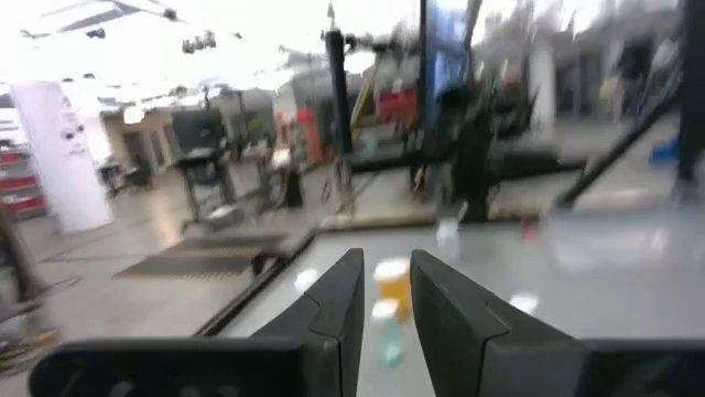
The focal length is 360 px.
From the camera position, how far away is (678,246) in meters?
0.435

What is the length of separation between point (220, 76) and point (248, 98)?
1.271 feet

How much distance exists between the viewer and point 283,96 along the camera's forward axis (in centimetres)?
416.2

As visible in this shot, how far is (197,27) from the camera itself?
391.1cm

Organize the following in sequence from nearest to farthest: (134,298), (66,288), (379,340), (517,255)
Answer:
1. (379,340)
2. (517,255)
3. (134,298)
4. (66,288)

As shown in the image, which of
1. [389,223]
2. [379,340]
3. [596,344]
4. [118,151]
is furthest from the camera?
[118,151]

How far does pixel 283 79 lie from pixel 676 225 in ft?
13.548

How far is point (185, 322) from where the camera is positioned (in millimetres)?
1958

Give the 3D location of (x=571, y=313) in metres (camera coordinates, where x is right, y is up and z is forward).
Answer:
(0.224, -0.117, 0.368)

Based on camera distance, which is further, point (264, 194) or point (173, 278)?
point (264, 194)

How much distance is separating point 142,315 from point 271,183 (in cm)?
198.7

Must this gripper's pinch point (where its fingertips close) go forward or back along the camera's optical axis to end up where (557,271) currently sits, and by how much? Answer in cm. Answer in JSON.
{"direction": "forward", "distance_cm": 32.8}

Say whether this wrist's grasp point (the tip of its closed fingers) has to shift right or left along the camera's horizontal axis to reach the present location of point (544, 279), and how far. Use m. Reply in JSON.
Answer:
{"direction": "right", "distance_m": 0.219}

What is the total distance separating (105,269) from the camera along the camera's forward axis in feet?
9.620

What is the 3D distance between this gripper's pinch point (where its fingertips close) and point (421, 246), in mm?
472

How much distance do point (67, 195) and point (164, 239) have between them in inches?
56.74

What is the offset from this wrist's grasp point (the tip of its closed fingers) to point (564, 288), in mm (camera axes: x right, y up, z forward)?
(230, -81, 297)

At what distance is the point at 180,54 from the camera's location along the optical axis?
13.150 feet

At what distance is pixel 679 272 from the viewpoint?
15.37 inches

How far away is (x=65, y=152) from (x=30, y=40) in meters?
1.208

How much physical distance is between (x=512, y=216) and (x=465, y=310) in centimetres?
59.4

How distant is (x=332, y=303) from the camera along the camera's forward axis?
71 millimetres

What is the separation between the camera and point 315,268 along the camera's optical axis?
1.856 ft

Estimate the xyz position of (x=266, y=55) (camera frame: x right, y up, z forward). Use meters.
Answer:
(-1.022, 1.662, 4.053)

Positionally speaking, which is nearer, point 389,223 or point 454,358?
point 454,358

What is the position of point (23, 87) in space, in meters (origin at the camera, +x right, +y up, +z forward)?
(-3.250, 1.114, 3.460)

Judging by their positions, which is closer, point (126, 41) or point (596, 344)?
point (596, 344)
